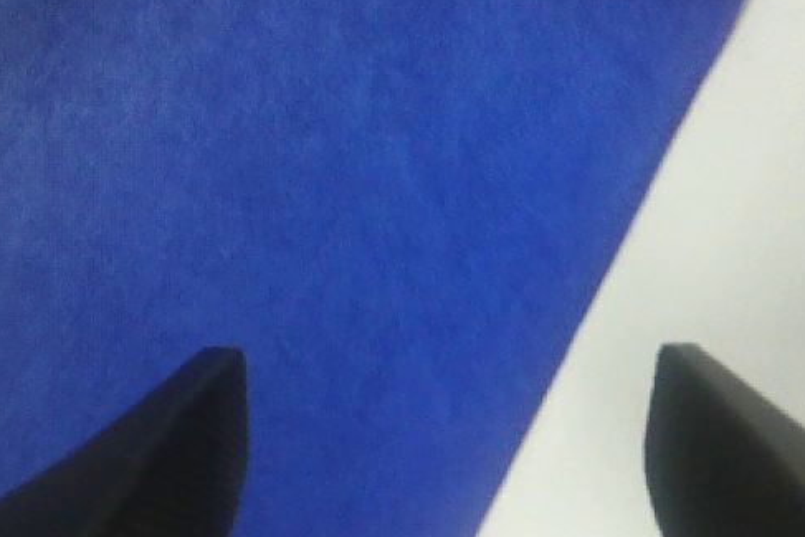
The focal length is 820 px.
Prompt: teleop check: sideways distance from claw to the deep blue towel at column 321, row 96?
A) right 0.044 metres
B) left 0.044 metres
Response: B)

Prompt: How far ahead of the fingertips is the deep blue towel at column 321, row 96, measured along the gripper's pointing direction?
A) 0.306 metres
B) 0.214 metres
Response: B)

